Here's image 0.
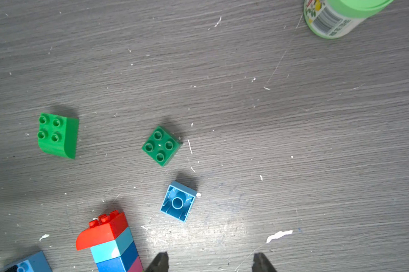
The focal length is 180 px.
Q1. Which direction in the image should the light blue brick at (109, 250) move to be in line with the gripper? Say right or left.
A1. right

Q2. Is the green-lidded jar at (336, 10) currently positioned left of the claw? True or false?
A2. false

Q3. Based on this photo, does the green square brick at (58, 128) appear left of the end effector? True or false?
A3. true

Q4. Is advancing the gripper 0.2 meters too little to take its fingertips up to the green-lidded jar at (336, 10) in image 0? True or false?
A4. false

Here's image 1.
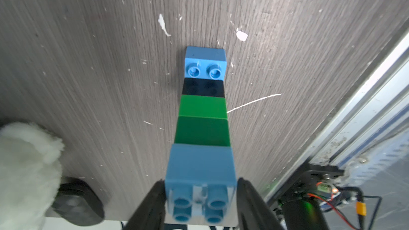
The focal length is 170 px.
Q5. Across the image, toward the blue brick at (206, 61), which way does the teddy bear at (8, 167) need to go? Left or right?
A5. right

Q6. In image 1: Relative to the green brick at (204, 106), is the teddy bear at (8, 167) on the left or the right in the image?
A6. left

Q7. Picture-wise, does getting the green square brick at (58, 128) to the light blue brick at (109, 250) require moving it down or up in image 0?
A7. down

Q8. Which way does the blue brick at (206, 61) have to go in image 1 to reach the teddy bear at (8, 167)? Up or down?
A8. down

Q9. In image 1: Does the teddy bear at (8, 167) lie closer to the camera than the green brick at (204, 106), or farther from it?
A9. farther

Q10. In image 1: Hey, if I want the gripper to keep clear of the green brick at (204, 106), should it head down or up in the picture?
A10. down

